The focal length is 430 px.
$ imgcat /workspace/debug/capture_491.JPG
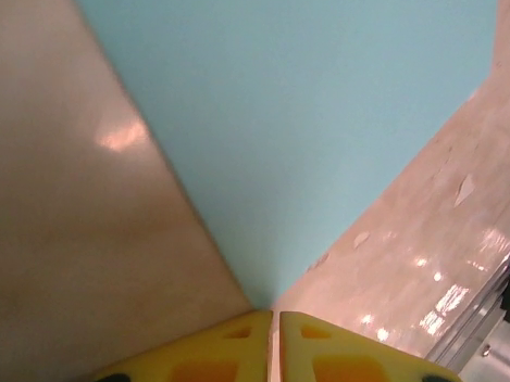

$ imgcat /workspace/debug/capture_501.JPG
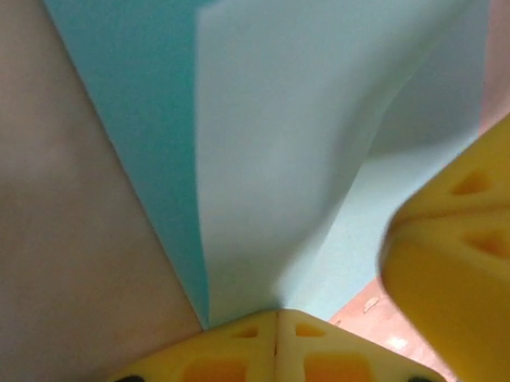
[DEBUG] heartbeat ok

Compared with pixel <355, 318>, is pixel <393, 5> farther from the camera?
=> nope
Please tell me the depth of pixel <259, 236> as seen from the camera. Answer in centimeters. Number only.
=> 7.8
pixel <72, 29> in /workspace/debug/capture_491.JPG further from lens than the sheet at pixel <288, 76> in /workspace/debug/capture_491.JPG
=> nope
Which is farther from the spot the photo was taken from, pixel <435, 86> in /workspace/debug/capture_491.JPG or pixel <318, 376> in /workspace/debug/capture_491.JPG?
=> pixel <435, 86> in /workspace/debug/capture_491.JPG
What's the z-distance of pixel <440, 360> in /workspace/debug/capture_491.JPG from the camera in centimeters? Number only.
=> 24.0
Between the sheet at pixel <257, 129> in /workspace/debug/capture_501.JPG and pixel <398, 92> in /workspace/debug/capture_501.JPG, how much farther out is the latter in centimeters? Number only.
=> 2.4
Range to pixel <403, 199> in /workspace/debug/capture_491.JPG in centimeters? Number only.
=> 11.7
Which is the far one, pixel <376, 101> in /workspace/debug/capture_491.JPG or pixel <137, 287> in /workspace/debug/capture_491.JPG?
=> pixel <376, 101> in /workspace/debug/capture_491.JPG
